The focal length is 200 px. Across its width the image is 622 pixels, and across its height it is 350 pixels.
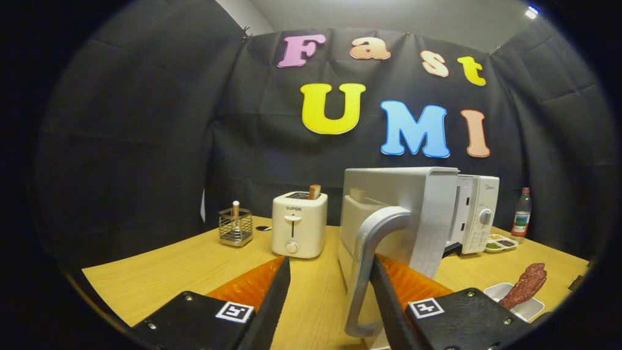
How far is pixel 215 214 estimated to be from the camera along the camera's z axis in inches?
34.75

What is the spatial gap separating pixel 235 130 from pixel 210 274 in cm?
76.9

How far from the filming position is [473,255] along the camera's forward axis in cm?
33.9

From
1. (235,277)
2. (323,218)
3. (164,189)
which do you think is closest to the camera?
(235,277)

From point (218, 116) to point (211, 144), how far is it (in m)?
0.170

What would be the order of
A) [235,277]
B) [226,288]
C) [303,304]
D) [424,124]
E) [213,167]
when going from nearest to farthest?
[226,288]
[303,304]
[235,277]
[424,124]
[213,167]

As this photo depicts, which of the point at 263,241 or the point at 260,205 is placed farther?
the point at 260,205

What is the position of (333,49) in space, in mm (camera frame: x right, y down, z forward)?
(105, -818, 912)

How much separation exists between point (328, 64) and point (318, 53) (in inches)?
5.04

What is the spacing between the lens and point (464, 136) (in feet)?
2.453

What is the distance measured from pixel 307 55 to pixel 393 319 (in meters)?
1.208

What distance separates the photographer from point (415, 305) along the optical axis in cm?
5.9

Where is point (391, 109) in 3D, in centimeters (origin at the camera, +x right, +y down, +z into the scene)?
(36.4, -35.2, 82.5)

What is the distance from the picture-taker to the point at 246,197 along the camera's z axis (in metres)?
0.869

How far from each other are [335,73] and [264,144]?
54.0 cm

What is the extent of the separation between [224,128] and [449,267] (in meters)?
1.057

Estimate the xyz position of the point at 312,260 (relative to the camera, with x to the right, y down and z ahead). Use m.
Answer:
(0.000, 0.218, 0.410)

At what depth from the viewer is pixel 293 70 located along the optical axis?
0.921m

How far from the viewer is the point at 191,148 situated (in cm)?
77.5

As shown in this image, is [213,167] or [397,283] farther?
[213,167]

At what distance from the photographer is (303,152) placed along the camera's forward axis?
872 mm

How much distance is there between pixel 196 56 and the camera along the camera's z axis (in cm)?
68.5
